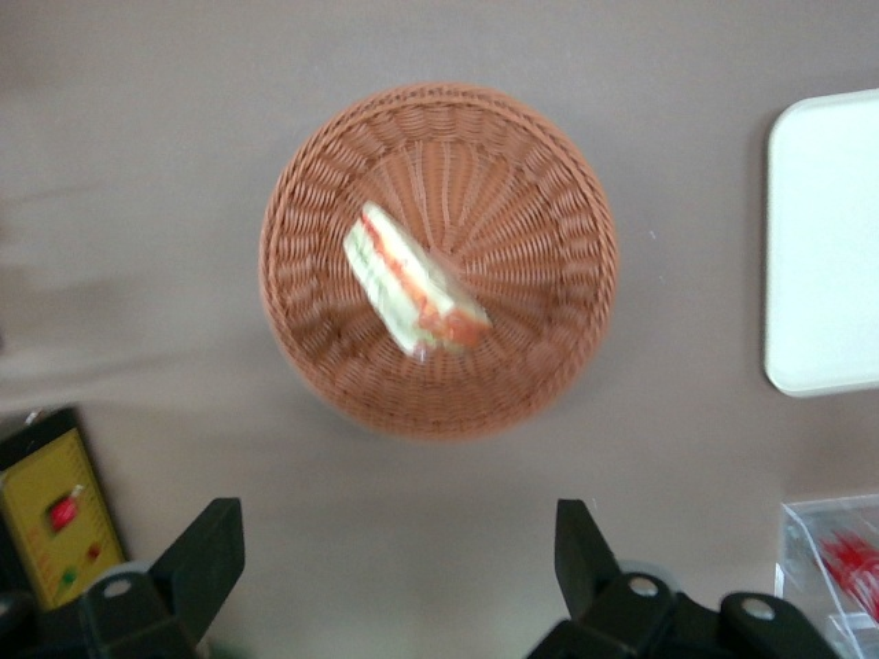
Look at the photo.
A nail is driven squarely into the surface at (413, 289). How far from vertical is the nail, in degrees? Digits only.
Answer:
46
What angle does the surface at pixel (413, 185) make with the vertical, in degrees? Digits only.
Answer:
87
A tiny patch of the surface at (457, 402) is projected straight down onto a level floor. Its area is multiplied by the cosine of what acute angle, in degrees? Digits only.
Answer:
53
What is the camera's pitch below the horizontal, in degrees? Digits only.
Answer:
77
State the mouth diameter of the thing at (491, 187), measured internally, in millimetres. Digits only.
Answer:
274
